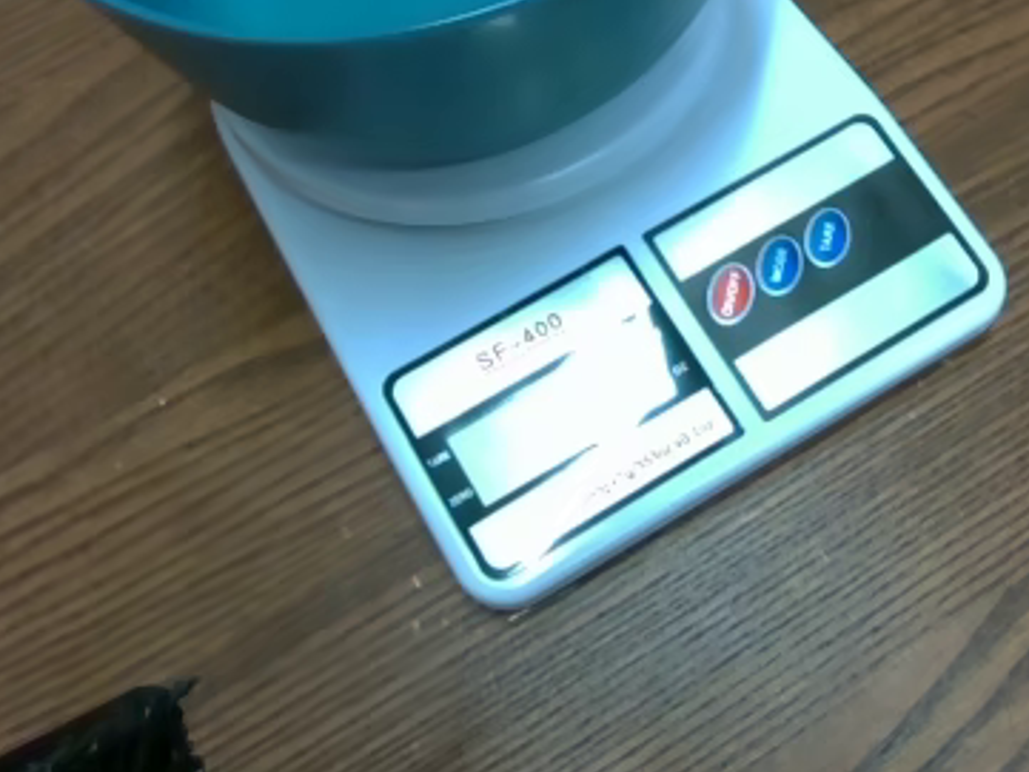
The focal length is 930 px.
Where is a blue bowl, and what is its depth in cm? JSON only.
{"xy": [411, 29], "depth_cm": 15.2}
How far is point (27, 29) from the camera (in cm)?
29.4
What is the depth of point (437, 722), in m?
0.21
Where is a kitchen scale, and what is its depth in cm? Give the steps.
Pixel: (622, 300)
Opposite edges: (345, 372), (862, 82)
Size in pixels = sqrt((862 - 345)**2 + (372 - 82)**2) = 593 px
True size ~ 15.0 cm
Depth = focal length * true size / size in pixels = 930 * 15.0 / 593 = 23.5 cm
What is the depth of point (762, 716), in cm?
20.8
